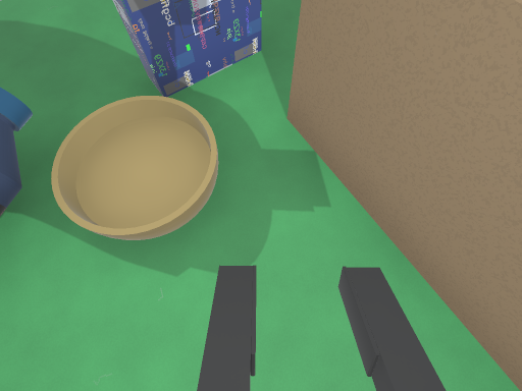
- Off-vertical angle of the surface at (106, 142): 90 degrees
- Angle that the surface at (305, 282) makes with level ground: 0 degrees
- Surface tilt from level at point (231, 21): 90 degrees
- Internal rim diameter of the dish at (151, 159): 3.7 inches
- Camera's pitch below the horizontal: 65 degrees
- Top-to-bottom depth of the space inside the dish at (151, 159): 0.6 inches
